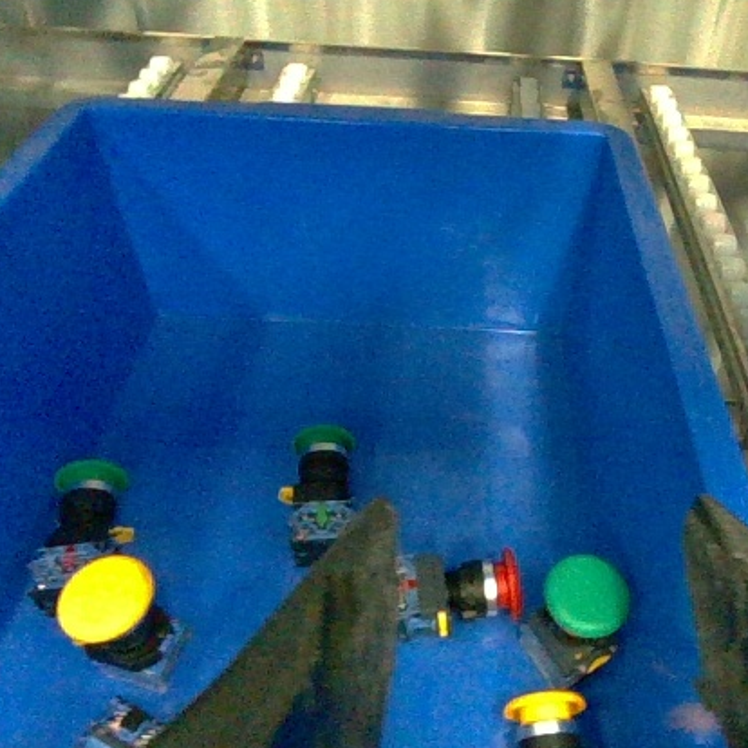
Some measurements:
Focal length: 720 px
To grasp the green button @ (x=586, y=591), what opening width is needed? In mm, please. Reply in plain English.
For the green button @ (x=586, y=591), the width is 39 millimeters.
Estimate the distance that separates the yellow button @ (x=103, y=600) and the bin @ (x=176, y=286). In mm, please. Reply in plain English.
The distance from the yellow button @ (x=103, y=600) to the bin @ (x=176, y=286) is 282 millimeters.
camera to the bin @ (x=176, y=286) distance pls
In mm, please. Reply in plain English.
From the lens, the bin @ (x=176, y=286) is about 532 millimeters away.
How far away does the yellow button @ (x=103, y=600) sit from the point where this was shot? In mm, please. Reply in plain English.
Relative to the camera, the yellow button @ (x=103, y=600) sits at a depth of 306 millimeters.
